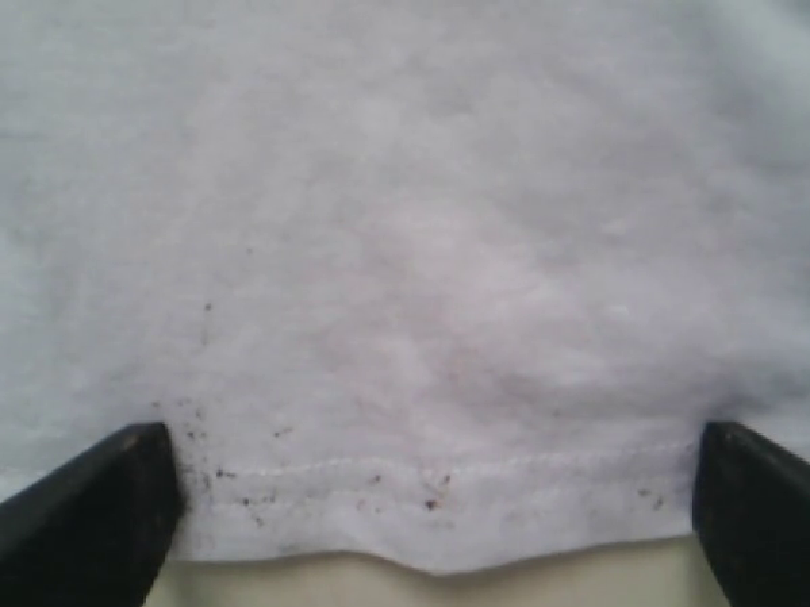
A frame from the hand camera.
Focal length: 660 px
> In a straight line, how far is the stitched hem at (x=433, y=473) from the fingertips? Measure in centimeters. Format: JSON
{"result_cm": 0.4}
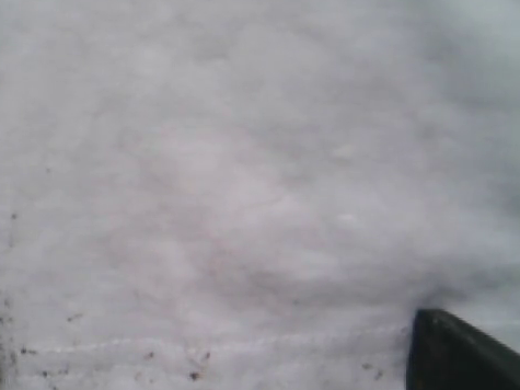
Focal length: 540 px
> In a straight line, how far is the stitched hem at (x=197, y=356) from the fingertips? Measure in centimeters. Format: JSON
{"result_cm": 0.5}
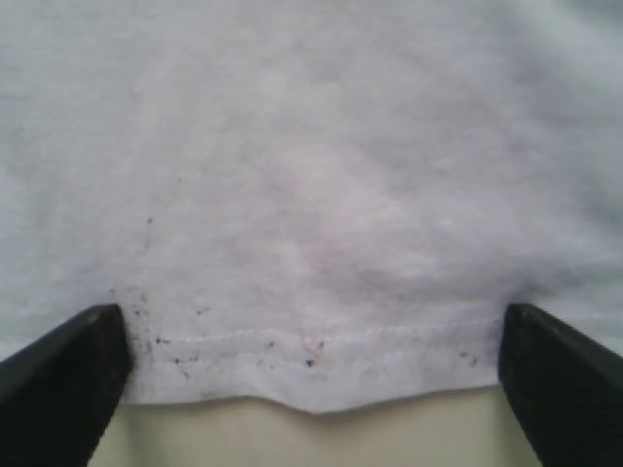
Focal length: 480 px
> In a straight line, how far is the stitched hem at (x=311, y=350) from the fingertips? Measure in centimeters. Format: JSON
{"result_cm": 0.6}
